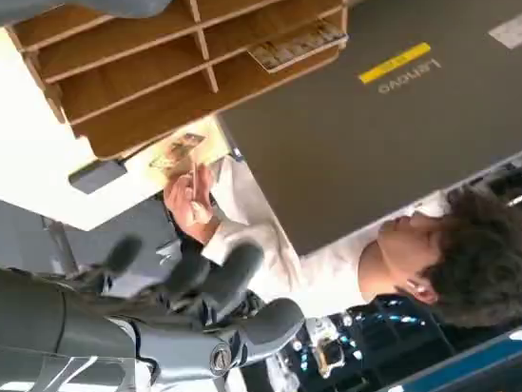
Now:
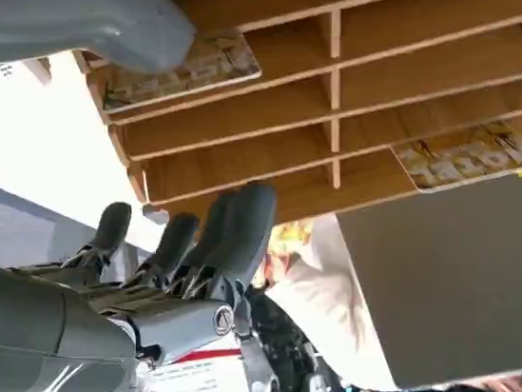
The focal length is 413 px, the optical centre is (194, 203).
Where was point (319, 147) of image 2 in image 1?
[194, 57]
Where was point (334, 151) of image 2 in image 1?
[205, 59]
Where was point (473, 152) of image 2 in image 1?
[302, 41]
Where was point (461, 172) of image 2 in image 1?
[294, 54]
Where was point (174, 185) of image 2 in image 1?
[85, 103]
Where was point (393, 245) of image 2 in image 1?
[281, 153]
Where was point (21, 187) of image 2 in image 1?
out of view
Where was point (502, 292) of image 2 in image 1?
[362, 167]
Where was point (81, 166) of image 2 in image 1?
[2, 140]
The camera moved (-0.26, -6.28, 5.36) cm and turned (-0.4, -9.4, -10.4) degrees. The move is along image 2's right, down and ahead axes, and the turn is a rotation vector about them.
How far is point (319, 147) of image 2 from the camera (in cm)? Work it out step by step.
Same point in image 1: (194, 57)
Lens distortion: small
Without the rotation = (194, 57) rotated by (0.4, 9.4, 10.4) degrees = (290, 60)
Disparity in y = 60 - 147 = -87 px
Pixels from centre = 60 - 203 = -143 px
Depth = (focal length * move down - pixels from centre * move ahead) / disparity = (413 * (-6.28) - (-143) * 5.36) / (-87) = (-2593.64 - (-766.48)) / (-87) = -1827.16 / (-87) = 21.0 cm
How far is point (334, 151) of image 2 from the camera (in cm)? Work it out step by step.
Same point in image 1: (205, 59)
Lens distortion: small
Without the rotation = (205, 59) rotated by (0.4, 9.4, 10.4) degrees = (301, 63)
Disparity in y = 63 - 151 = -88 px
Pixels from centre = 63 - 203 = -140 px
Depth = (focal length * move down - pixels from centre * move ahead) / disparity = (413 * (-6.28) - (-140) * 5.36) / (-88) = (-2593.64 - (-750.4)) / (-88) = -1843.24 / (-88) = 20.9 cm
